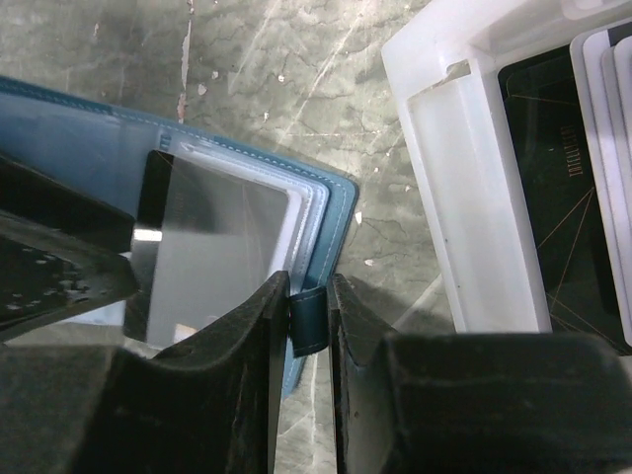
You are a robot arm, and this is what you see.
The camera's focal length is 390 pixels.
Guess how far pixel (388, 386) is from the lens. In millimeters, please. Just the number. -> 33
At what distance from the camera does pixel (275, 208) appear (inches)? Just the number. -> 5.8
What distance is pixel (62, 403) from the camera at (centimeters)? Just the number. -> 3.0
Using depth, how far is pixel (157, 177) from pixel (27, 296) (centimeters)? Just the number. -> 6.7
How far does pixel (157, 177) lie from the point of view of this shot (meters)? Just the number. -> 0.157
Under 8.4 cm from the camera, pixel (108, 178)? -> Nope.
